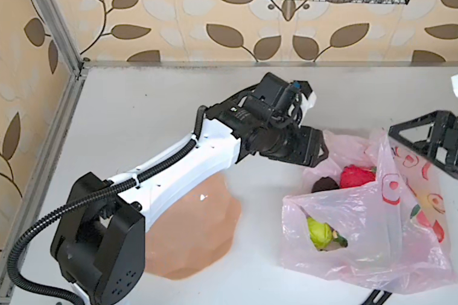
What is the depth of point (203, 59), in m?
1.244
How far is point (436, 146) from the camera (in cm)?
55.4
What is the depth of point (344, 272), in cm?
82.9
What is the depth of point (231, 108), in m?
0.637
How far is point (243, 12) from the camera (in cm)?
113.1
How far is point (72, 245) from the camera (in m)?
0.494
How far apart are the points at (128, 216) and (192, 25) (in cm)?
77.1
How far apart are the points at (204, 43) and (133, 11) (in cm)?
20.2
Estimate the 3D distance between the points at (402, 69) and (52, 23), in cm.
93.4
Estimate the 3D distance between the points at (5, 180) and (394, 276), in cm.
82.7
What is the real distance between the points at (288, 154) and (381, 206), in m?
0.192
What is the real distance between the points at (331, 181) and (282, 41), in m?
0.437
